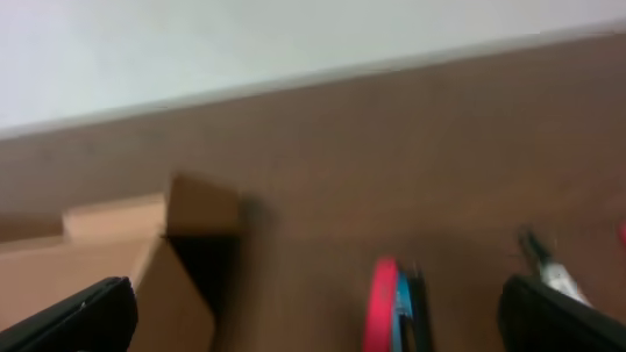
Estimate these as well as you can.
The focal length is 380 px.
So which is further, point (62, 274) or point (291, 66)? point (291, 66)
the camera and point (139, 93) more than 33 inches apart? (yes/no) no
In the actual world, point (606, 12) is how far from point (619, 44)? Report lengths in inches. 2.4 inches
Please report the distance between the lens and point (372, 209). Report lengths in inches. 13.5 inches
